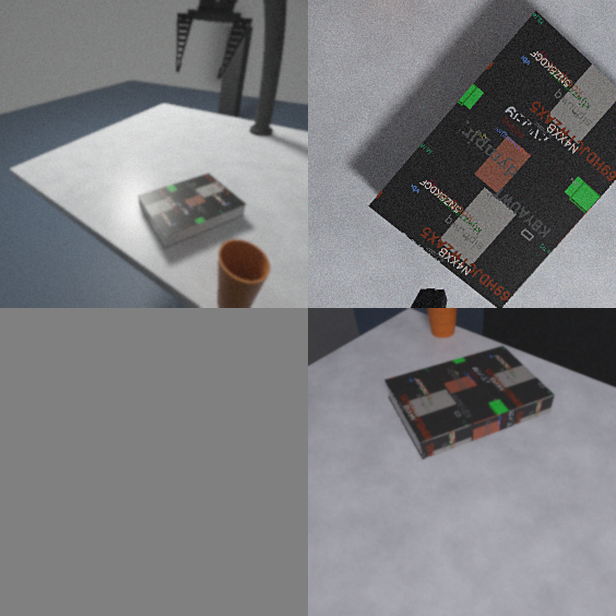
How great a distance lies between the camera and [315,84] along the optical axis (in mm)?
431

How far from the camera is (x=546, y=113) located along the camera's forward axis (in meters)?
0.39

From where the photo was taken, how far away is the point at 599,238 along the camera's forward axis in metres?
0.43

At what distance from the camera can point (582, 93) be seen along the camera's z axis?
0.38m

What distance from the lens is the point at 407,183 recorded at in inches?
15.67

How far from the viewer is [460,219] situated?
398 millimetres
